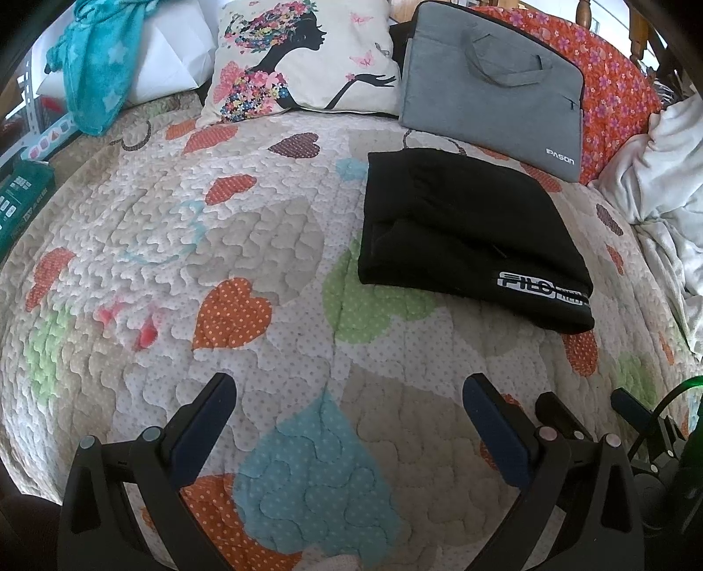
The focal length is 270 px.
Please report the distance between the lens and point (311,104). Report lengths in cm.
36.6
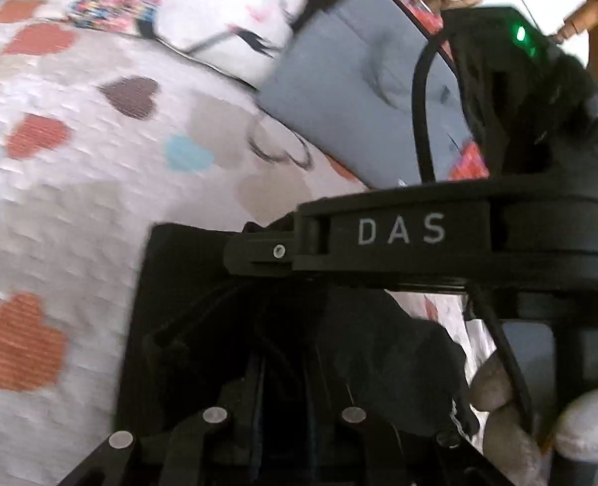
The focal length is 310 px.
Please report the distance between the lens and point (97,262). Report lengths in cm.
16.4
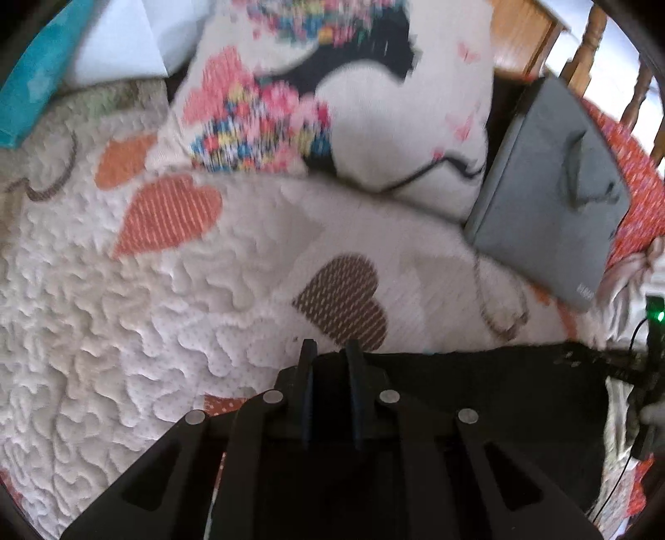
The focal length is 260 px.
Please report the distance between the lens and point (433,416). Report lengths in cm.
6.8
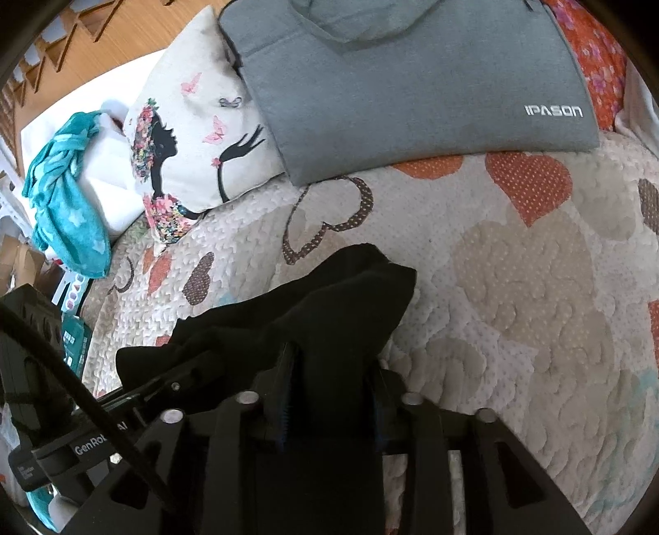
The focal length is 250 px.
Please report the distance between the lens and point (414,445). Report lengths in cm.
5.5
